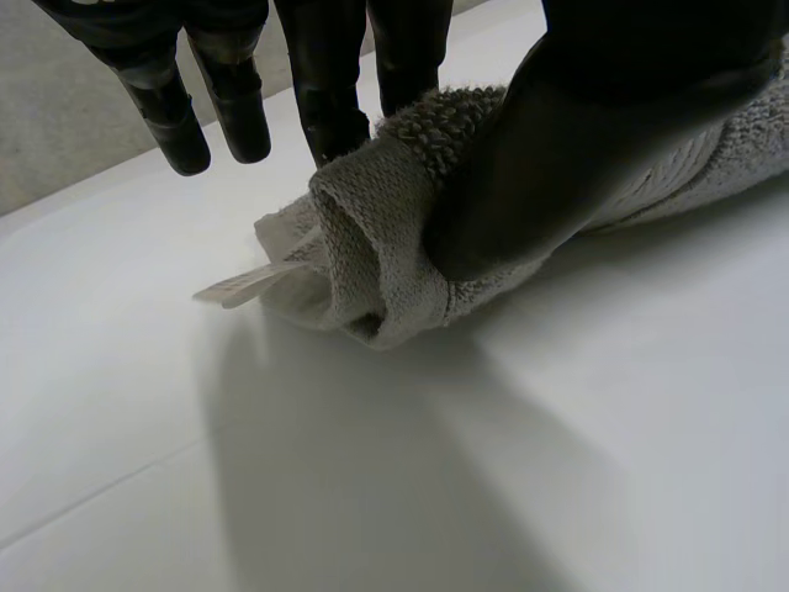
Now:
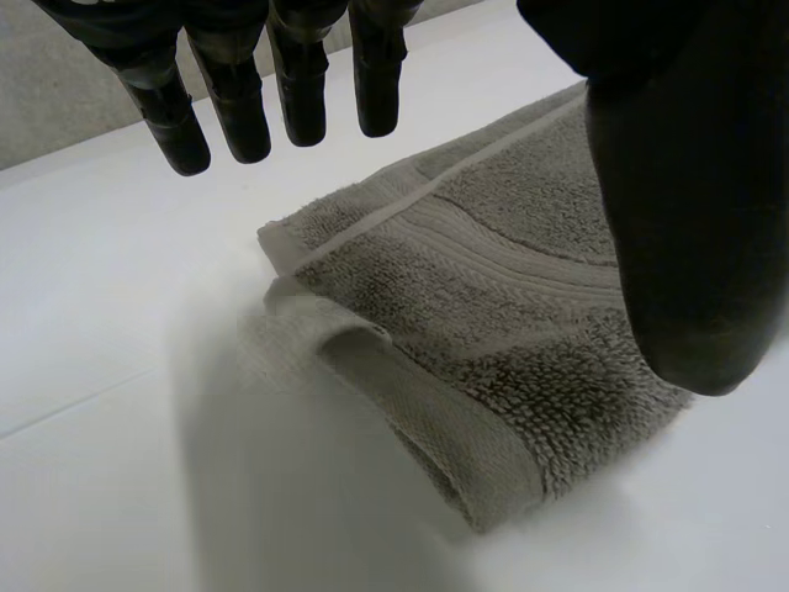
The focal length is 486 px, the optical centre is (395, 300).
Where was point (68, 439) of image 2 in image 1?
[101, 544]
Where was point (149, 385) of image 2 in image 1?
[201, 463]
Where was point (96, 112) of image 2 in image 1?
[125, 136]
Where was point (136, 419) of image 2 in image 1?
[187, 515]
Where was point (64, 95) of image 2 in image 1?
[92, 120]
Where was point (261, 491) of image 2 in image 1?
out of view
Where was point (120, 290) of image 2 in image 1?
[158, 333]
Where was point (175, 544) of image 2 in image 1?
out of view
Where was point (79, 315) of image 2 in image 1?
[112, 365]
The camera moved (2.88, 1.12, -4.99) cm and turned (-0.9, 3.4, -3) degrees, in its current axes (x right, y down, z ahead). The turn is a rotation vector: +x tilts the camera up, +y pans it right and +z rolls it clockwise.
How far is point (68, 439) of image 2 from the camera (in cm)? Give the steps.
In image 1: (101, 544)
Lens distortion: small
With the camera's turn undone = (101, 544) rotated by (0.9, -3.4, 3) degrees = (50, 527)
Parallax in y = 527 - 439 = 88 px
Pixels from centre = 527 - 300 = 227 px
Depth = (focal length * move down - pixels from centre * move ahead) / parallax = (486 * 1.12 - 227 * (-4.99)) / 88 = (544.32 - (-1132.73)) / 88 = 1677.05 / 88 = 19.1 cm
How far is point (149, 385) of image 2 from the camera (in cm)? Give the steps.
In image 1: (201, 463)
Lens distortion: small
With the camera's turn undone = (201, 463) rotated by (0.9, -3.4, 3) degrees = (159, 447)
Parallax in y = 447 - 385 = 62 px
Pixels from centre = 447 - 300 = 147 px
Depth = (focal length * move down - pixels from centre * move ahead) / parallax = (486 * 1.12 - 147 * (-4.99)) / 62 = (544.32 - (-733.53)) / 62 = 1277.85 / 62 = 20.6 cm
